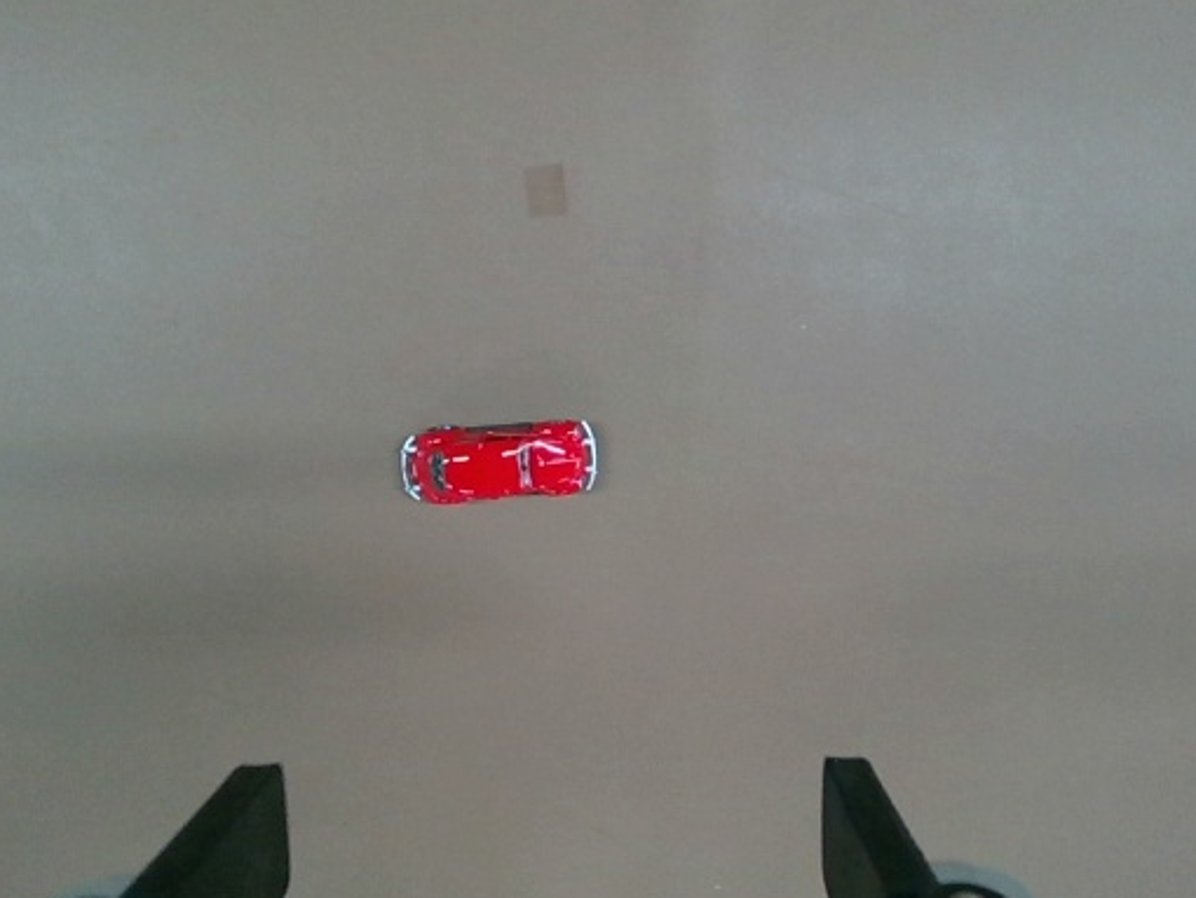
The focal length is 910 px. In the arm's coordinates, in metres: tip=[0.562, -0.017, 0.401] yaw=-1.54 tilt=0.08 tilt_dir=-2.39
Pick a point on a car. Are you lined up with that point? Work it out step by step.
Car: pixel (533, 458)
Spot straight below the gripper: (565, 443)
Error right in the picture ≈ -0.019 m
Error up in the picture ≈ -0.007 m
Picture right, in the arm's axes = (cos(yaw), sin(yaw)) = (cos(-1.54), sin(-1.54)) = (0.031, -1.000)
Picture up, in the arm's axes = (-sin(yaw), cos(yaw)) = (1.000, 0.031)
Move = error right * picture right + error up * picture up = -0.019 * (0.031, -1.000) + (-0.007) * (1.000, 0.031) = (-0.008, 0.019) m
New position = tip + move = (0.562, -0.017) + (-0.008, 0.019) = (0.554, 0.002) m
Distance to move = sqrt((-0.008)^2 + 0.019^2) = 0.021 m
Lined up (within 0.02 m)? 0.021 >= 0.02, so no
